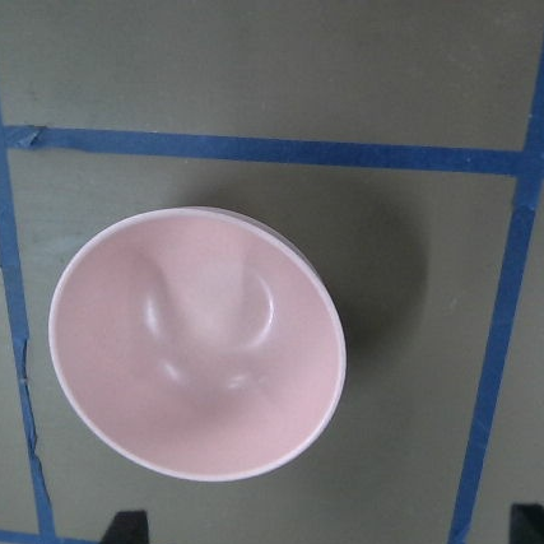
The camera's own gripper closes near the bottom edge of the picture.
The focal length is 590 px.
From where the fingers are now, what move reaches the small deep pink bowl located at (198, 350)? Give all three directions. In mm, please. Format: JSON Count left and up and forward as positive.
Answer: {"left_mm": 54, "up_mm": 23, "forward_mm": 131}
